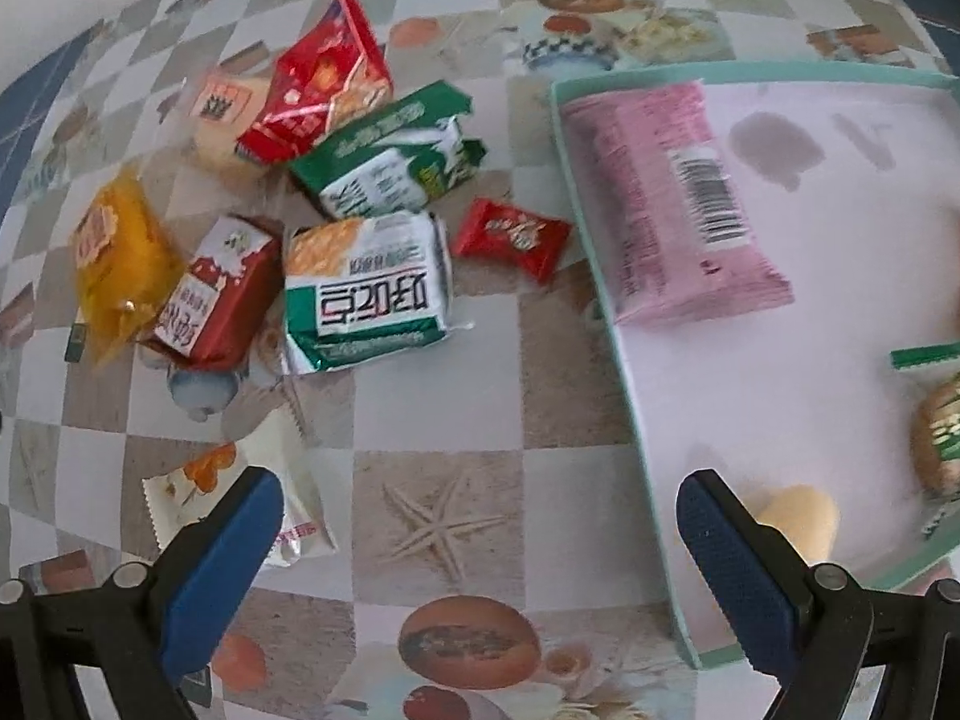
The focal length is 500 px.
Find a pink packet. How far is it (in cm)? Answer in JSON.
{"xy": [675, 200], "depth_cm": 15.6}
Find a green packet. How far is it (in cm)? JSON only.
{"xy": [386, 159], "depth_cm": 17.8}
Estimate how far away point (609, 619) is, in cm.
15.4
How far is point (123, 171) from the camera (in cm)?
26.4
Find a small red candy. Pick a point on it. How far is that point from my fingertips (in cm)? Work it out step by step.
Where the fingertips would meet: at (479, 463), depth ≈ 12.9 cm
Small red candy: at (512, 237), depth ≈ 18.8 cm
Ahead = object depth - fingertip depth = 18.8 - 12.9 = 5.9 cm
Right of the fingertips ≈ 1.3 cm
Down from the fingertips ≈ -7.1 cm
Total distance = sqrt(ahead^2 + right^2 + down^2) = sqrt(5.9^2 + 1.3^2 + (-7.1)^2) = 9.3 cm
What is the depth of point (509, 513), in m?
0.172
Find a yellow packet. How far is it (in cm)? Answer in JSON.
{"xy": [120, 261], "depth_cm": 18.7}
